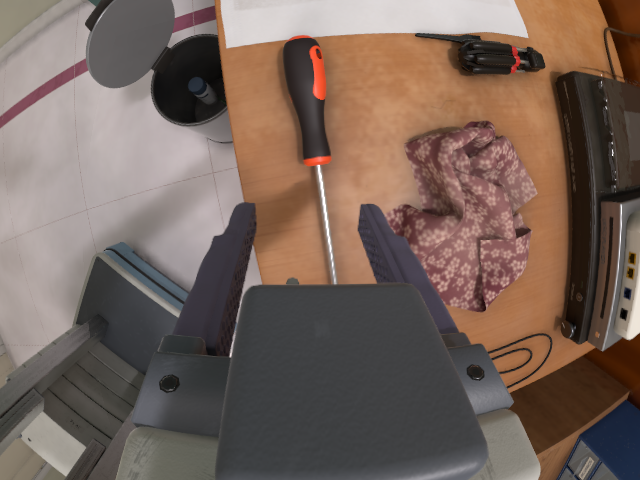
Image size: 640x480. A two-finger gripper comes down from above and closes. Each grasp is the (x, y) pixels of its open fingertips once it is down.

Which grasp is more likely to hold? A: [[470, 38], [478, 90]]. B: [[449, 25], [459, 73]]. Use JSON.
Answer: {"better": "A", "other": "slips"}

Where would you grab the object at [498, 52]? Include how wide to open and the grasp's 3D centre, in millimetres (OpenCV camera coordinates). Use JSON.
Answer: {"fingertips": [[485, 39], [502, 89]], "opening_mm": 60, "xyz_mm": [189, -191, 250]}

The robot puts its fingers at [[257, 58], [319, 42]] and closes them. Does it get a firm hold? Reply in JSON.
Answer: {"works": false, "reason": "off_balance"}

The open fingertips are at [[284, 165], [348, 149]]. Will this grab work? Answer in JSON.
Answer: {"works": true}

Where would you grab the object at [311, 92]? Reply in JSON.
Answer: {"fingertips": [[291, 164], [342, 156]]}

